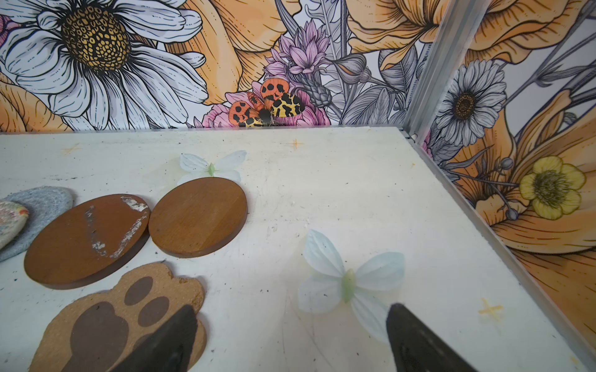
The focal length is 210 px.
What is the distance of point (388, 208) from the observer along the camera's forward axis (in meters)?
0.267

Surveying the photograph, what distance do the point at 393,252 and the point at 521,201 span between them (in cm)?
19.7

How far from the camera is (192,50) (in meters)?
0.348

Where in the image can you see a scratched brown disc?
[87,238]

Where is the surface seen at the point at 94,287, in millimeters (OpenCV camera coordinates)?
(-187, 80, 197)

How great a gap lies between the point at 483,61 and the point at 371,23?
6.92 inches

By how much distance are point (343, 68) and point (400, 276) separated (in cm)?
34.2

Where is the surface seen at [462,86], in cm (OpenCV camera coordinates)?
(28.3, -17.2, 34.6)

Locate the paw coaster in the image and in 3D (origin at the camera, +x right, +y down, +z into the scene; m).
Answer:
[96, 325], at (-0.161, 0.098, 0.171)

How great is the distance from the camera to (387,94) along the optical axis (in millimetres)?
417

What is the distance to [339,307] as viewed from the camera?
0.610 feet

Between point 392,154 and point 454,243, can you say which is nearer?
point 454,243

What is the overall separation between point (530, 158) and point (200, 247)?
1.317 feet

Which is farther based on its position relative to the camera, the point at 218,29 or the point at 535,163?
the point at 218,29

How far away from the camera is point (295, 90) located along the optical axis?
0.402m

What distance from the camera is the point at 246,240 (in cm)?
23.2

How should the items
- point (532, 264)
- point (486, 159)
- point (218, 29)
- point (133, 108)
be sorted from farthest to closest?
point (133, 108) → point (218, 29) → point (486, 159) → point (532, 264)

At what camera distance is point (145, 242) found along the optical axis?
230 millimetres

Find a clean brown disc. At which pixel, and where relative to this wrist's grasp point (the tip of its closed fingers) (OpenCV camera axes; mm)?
[198,215], offset (-108, -30, 148)

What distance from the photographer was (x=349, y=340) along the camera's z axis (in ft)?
0.556
